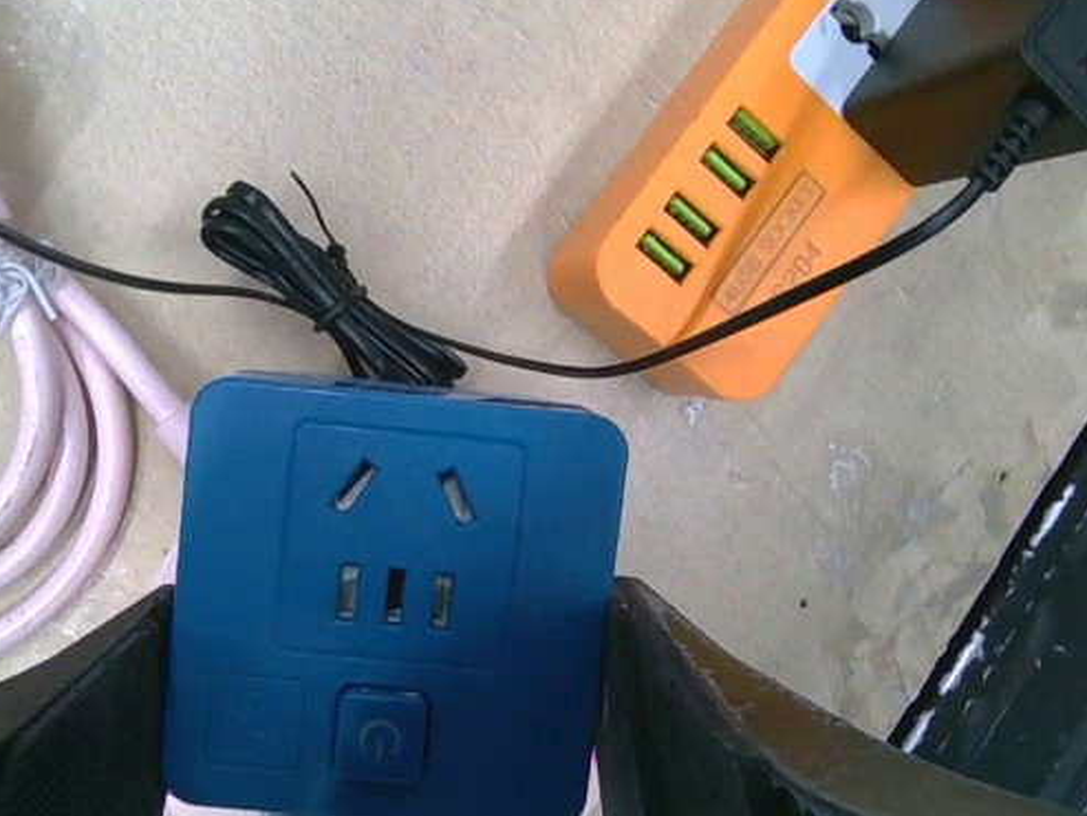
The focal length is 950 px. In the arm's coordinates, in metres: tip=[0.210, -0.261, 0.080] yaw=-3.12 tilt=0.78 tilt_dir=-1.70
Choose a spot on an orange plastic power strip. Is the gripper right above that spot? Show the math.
Orange plastic power strip: pixel (748, 197)
Spot straight below the gripper: (404, 591)
Error right in the picture: about 0.075 m
Error up in the picture: about 0.069 m
Picture right, in the arm's axes = (cos(yaw), sin(yaw)) = (cos(-3.12), sin(-3.12)) = (-1.000, -0.022)
Picture up, in the arm's axes = (-sin(yaw), cos(yaw)) = (0.022, -1.000)
Move = error right * picture right + error up * picture up = 0.075 * (-1.000, -0.022) + 0.069 * (0.022, -1.000) = (-0.073, -0.071) m
Goal = tip + move = (0.210, -0.261) + (-0.073, -0.071) = (0.137, -0.332) m
Distance to move = sqrt((-0.073)^2 + (-0.071)^2) = 0.102 m
Lined up (within 0.02 m)? 0.102 >= 0.02, so no
